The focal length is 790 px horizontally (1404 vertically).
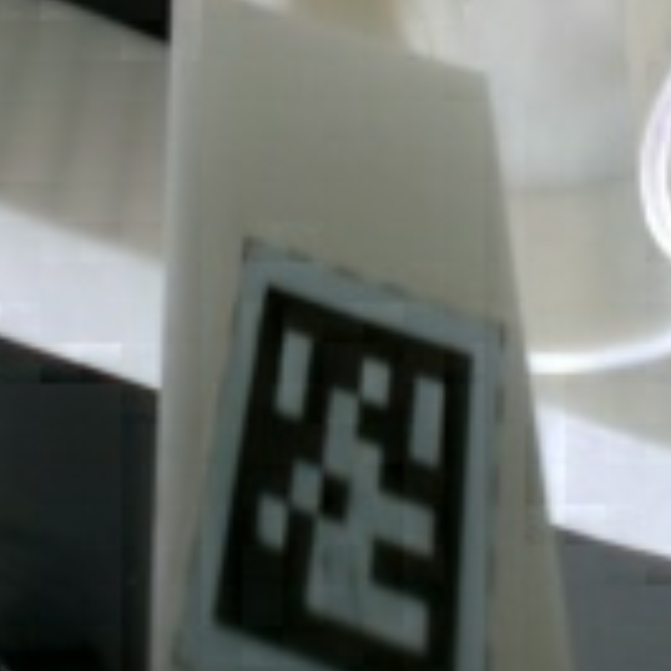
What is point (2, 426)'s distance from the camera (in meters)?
0.21

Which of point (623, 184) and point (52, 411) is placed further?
point (52, 411)

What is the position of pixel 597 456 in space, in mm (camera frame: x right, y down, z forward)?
(47, 12, 147)

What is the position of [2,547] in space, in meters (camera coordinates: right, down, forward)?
(-0.101, 0.036, 0.236)

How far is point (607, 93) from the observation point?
13.4cm

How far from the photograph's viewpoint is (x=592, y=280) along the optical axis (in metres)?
0.14

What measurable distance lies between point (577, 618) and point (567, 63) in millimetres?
129

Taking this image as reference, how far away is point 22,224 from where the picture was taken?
0.13 metres

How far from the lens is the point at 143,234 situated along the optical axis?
12.9 centimetres

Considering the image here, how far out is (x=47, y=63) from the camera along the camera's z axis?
0.14 metres

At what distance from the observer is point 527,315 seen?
0.14 meters

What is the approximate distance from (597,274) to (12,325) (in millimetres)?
100

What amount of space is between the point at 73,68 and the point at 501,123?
2.91 inches

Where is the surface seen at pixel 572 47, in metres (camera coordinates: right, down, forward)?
(0.038, -0.026, 0.131)

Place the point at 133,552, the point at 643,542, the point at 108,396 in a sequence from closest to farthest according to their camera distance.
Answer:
the point at 643,542 → the point at 108,396 → the point at 133,552

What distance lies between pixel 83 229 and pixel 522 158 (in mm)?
74

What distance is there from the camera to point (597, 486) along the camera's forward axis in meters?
0.15

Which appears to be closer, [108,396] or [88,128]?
[88,128]

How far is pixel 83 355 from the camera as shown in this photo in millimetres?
139

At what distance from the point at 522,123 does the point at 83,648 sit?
189 mm

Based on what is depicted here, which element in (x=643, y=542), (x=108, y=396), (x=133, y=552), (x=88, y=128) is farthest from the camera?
(x=133, y=552)
